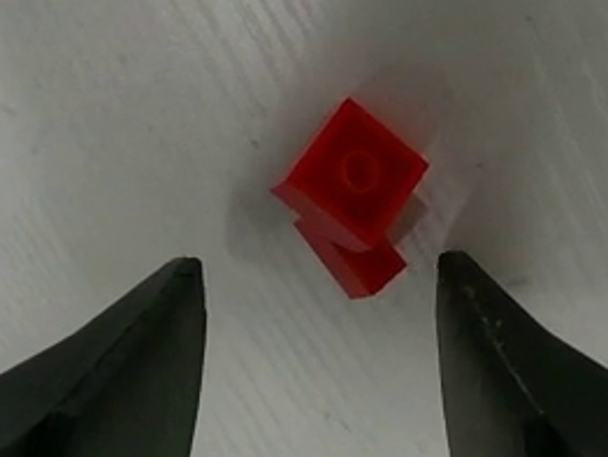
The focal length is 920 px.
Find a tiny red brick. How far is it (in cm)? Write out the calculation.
Pixel: (351, 186)
Endpoints: (314, 233), (393, 132)
Span in pixels = sqrt((393 - 314)**2 + (233 - 132)**2) = 128 px
Real span ~ 2.1 cm
Distance = focal length * real span / span in pixels = 920 * 2.1 / 128 = 15.1 cm
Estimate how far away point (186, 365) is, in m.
0.122
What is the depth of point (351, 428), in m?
0.175
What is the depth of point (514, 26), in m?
0.129
